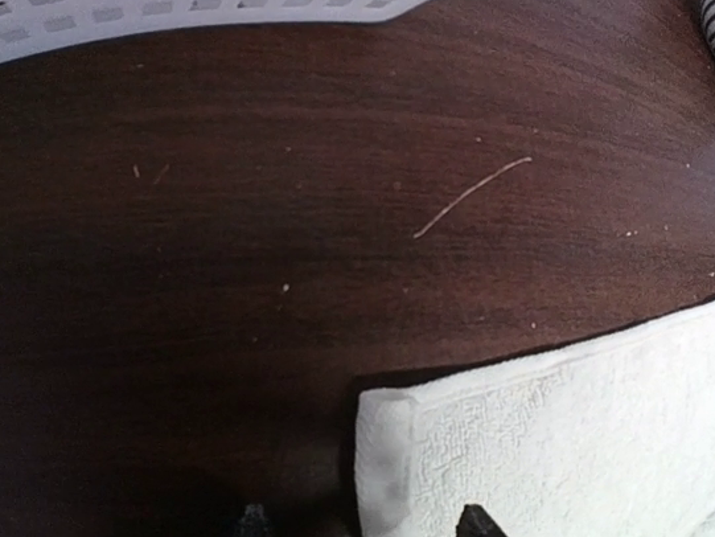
Imagine someone sliding the white perforated basket @ column 81, row 9 over to the cream towel @ column 612, row 450. Right or left, in the image?
(a) left
(b) right
b
Does moving the white perforated basket @ column 81, row 9 to where the cream towel @ column 612, row 450 is mean moving it farther from the camera or closer to the camera?
(a) farther
(b) closer
a
The white perforated basket @ column 81, row 9 doesn't move. Which direction in the frame, up or down, does the cream towel @ column 612, row 450 have to travel to reach it?
(a) down
(b) up
b
